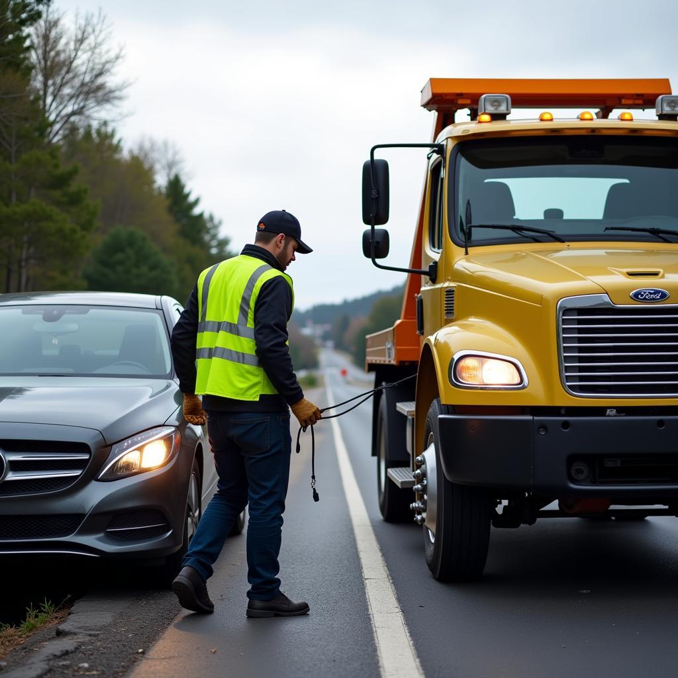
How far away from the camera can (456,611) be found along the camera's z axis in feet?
19.1

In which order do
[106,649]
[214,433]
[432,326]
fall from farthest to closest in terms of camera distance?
[432,326]
[214,433]
[106,649]

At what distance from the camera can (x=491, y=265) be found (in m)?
6.54

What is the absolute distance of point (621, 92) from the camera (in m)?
8.70

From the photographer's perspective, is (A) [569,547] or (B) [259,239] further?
(A) [569,547]

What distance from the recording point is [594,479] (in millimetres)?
5797

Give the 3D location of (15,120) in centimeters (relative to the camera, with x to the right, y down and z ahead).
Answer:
(-1063, -719, 3641)

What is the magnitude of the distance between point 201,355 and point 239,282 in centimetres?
46

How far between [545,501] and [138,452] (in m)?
2.36

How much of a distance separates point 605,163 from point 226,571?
366cm

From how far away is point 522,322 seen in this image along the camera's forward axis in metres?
5.96

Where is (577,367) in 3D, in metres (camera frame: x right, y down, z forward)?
(1.24, 0.15, 5.75)

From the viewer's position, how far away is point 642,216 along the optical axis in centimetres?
708

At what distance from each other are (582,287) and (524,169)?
1.71m

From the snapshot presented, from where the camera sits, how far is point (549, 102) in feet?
29.2

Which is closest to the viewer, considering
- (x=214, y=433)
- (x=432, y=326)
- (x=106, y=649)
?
(x=106, y=649)

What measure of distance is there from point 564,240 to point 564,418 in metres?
1.59

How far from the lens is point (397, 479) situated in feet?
25.9

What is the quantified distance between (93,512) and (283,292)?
155cm

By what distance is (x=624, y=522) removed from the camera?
9.52m

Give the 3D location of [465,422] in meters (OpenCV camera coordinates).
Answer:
(0.66, 0.44, 5.83)

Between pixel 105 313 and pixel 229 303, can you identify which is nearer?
pixel 229 303

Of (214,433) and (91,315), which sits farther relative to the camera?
(91,315)
